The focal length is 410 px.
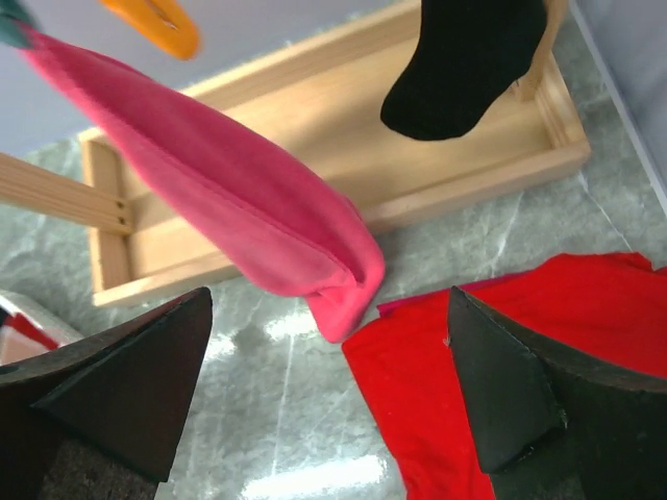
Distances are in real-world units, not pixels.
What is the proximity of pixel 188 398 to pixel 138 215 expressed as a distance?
49.2 centimetres

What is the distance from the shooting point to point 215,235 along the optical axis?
0.292 meters

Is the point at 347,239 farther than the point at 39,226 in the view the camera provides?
No

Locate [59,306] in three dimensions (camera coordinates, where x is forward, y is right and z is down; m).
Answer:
(0.568, -0.394, 0.082)

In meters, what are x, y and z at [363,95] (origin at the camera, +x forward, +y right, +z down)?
(0.500, 0.027, -0.187)

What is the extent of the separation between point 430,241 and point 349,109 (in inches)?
7.50

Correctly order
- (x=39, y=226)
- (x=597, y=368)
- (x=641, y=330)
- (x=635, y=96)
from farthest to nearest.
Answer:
(x=39, y=226), (x=635, y=96), (x=641, y=330), (x=597, y=368)

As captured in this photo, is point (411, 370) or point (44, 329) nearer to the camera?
point (411, 370)

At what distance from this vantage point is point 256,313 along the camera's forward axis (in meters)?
0.492

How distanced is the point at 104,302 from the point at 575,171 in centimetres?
55.0

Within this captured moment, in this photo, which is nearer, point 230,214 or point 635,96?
point 230,214

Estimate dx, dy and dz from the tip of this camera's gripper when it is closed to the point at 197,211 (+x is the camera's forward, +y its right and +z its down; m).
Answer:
(0.104, -0.084, -0.041)

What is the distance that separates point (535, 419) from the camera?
0.264 ft

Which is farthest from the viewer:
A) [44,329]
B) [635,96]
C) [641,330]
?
[44,329]

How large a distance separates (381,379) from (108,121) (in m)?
0.321

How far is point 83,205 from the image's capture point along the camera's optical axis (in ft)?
1.574

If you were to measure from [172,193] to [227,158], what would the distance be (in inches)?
1.45

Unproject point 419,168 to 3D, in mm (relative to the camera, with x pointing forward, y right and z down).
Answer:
(467, 89, -91)

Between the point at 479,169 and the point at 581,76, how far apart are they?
0.496 ft

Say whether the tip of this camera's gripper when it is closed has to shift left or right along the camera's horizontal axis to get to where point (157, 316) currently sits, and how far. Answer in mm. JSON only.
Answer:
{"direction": "left", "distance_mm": 45}

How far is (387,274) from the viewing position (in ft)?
1.513

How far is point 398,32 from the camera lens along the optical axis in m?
0.481

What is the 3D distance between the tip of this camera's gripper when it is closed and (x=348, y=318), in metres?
0.296

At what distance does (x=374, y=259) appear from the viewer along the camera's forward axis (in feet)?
1.331

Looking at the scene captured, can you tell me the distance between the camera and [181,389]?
122mm

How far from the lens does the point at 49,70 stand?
0.156 metres

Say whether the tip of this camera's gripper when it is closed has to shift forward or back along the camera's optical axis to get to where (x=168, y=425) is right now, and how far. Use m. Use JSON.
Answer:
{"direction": "back", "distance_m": 0.036}
